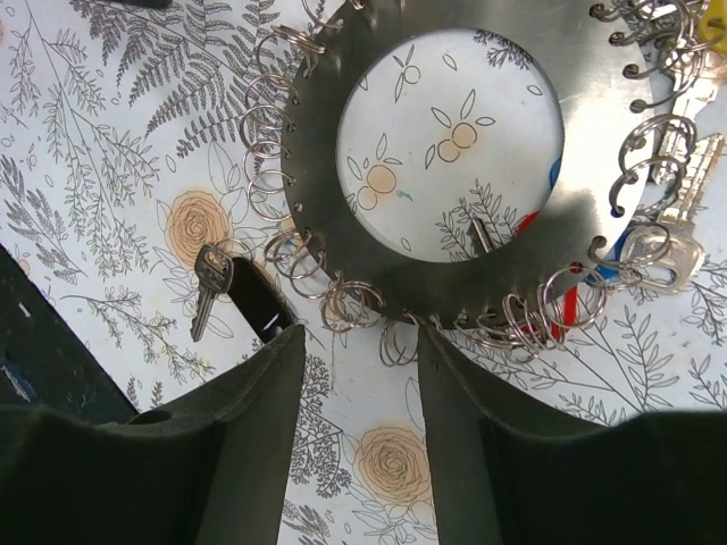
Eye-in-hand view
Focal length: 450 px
Q: If this photo were rotated 90 degrees clockwise, would the silver key seen at (212, 266) be above or below the yellow-tagged key seen at (705, 36)?
a. below
b. above
A: b.
Q: If a spotlight crossed the photo starting at the right edge, would it light the yellow-tagged key seen at (705, 36) before or after lighting the centre?
a. before
b. after
A: a.
Q: Would an on-camera flash light the yellow-tagged key seen at (705, 36) less strongly than the silver key seen at (212, 266)?
a. yes
b. no
A: b.
